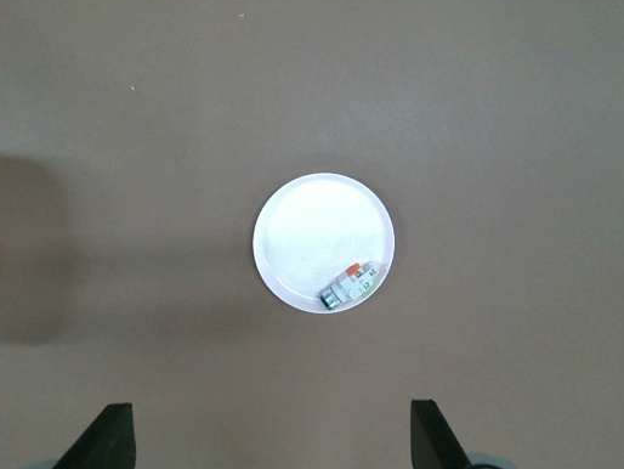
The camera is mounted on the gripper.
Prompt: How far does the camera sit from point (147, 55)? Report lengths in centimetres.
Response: ~59.6 centimetres

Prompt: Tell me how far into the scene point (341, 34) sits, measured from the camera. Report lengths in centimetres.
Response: ~59.9 centimetres

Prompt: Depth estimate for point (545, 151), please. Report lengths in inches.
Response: ~24.5 inches

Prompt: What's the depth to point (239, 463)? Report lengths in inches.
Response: ~26.2 inches

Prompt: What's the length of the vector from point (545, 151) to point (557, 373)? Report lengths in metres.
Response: ~0.311 metres

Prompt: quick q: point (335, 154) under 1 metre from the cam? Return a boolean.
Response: true

